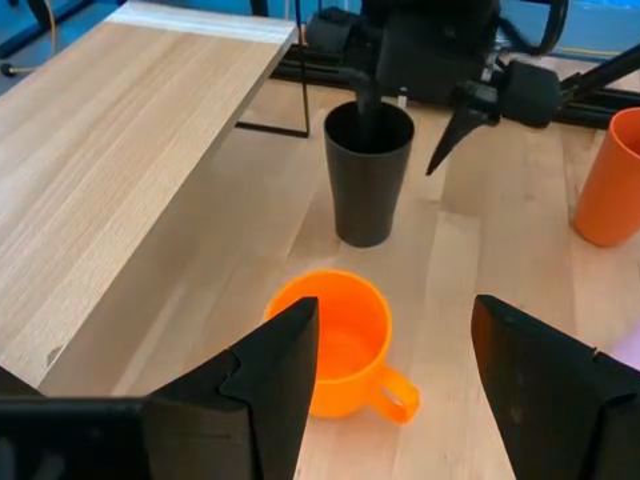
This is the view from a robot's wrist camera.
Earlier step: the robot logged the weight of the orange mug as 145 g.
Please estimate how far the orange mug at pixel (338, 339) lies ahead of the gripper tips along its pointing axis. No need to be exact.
23 centimetres

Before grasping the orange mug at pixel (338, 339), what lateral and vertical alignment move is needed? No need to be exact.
2 centimetres left / 15 centimetres down

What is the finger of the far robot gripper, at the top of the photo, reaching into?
A black cup

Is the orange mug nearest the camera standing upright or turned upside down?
It is standing upright with its open top visible.

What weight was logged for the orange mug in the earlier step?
145 g

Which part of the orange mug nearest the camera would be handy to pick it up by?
Its handle

